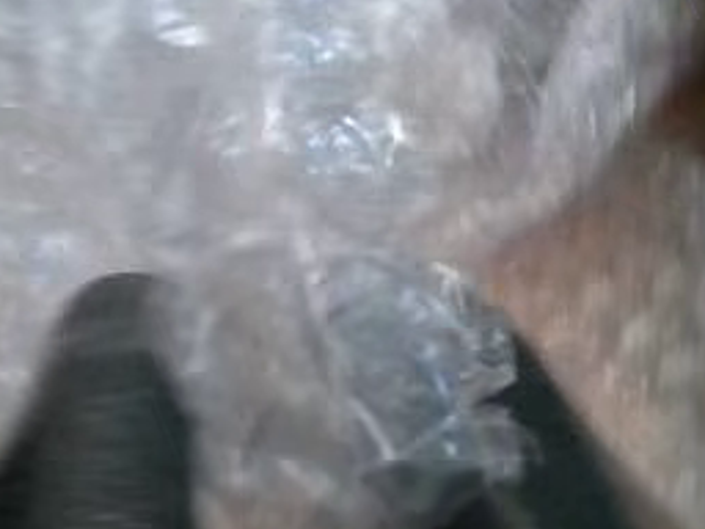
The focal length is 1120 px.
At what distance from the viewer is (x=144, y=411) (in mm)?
66

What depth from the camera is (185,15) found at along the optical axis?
10.1 cm

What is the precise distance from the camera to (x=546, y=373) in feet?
0.247

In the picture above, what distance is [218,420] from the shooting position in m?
0.074

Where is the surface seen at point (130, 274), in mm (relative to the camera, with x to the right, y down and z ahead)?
(-17, 1, 86)

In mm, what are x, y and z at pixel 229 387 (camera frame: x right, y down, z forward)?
(-8, 8, 75)

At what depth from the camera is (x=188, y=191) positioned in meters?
0.095

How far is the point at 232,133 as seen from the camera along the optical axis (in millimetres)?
96

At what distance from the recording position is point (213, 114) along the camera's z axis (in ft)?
0.319

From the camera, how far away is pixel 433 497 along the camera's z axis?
2.64 inches

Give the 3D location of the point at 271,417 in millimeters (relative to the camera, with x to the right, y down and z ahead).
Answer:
(-5, 10, 73)

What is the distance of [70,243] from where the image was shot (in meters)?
0.098
